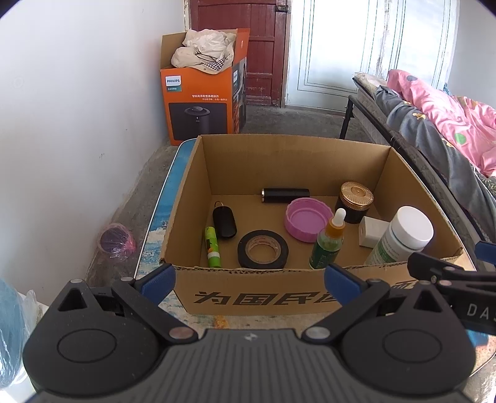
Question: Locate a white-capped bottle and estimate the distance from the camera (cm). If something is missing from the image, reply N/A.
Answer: (x=400, y=239), 21.0 cm

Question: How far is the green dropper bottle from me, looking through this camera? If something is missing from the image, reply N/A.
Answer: 25.5 cm

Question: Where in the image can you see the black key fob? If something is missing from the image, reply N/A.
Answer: (x=224, y=222)

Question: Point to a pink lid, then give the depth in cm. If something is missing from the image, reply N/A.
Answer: (x=307, y=223), 34.8 cm

